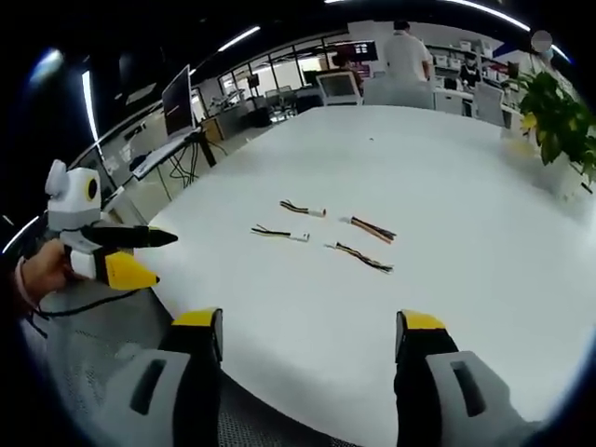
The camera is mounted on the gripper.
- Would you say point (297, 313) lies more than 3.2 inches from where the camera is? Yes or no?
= yes
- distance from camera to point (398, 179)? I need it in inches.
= 12.9
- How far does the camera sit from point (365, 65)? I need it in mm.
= 2351
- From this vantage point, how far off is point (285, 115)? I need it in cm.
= 453.7
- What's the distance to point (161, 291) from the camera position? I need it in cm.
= 25.3
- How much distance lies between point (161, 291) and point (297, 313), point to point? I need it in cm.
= 23.8
